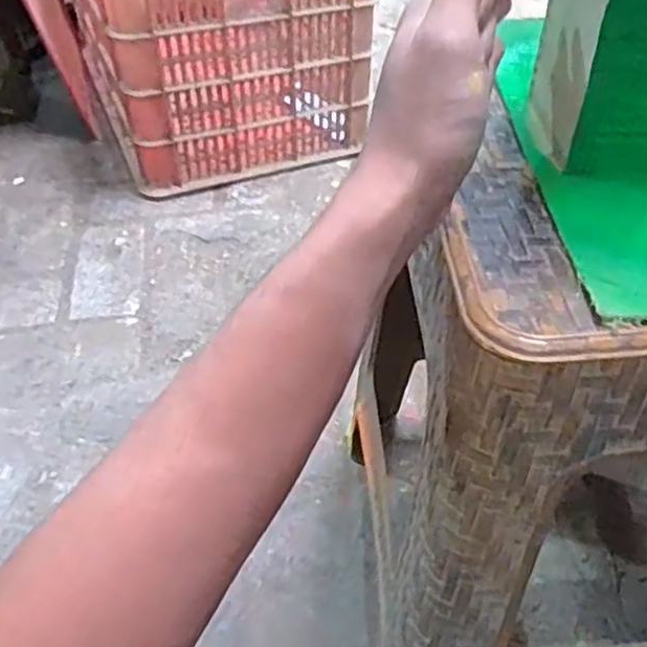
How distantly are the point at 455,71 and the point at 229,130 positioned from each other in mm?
942

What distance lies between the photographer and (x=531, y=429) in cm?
31.8

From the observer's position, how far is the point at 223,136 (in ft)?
3.77

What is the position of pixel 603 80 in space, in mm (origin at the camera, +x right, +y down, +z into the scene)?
(136, -118, 328)

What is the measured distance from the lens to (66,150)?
4.257 feet

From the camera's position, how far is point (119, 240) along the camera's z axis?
111.0cm

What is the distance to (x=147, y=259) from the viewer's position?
108.2 centimetres

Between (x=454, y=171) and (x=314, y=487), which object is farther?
(x=314, y=487)

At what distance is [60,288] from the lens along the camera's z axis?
1.05 metres

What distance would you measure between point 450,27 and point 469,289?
113 mm

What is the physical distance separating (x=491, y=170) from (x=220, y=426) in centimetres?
21.1

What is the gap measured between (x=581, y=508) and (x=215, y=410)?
24.06 inches

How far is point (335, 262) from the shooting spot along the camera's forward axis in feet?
0.88

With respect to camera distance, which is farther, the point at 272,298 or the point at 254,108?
the point at 254,108

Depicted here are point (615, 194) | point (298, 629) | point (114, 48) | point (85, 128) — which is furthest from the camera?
point (85, 128)

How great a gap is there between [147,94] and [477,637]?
89.7 cm

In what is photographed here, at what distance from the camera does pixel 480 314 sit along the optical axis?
0.989ft

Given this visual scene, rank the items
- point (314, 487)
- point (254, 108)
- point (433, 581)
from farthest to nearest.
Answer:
point (254, 108)
point (314, 487)
point (433, 581)

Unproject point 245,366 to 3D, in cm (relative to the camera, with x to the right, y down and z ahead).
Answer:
(-2.8, 1.6, 26.9)

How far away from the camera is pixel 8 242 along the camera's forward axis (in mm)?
1106

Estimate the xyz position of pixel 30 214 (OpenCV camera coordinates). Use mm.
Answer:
(-447, -171, 1150)

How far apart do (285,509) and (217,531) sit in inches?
20.14

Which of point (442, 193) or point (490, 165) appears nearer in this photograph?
point (442, 193)
